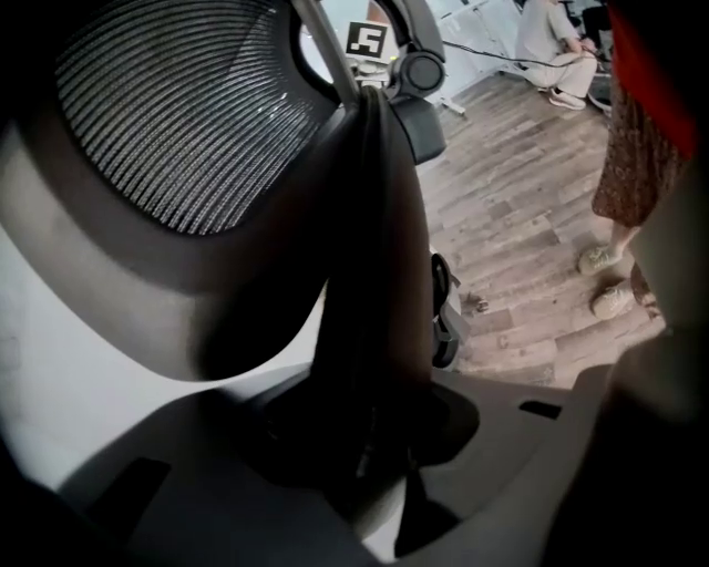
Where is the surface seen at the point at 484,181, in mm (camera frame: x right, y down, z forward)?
(904, -707, 880)

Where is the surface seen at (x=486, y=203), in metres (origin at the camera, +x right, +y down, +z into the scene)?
(0.853, -0.514, 0.852)

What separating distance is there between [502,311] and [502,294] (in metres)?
0.092

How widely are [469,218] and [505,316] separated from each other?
0.650 m

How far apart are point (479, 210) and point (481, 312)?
25.72 inches

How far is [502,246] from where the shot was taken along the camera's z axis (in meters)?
0.744

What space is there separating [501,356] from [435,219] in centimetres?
98.4

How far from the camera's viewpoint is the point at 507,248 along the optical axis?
2.352ft

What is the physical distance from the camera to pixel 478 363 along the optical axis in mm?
698

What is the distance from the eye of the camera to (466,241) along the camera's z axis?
3.012 ft

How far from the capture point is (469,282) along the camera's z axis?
0.856 metres

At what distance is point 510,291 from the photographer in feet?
2.195

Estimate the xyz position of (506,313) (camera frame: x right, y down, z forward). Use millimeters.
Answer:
(764, 157, 660)

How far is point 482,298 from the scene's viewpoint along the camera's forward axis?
0.776m

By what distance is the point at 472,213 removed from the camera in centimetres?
92.1

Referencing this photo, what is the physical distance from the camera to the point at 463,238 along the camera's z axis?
36.99 inches
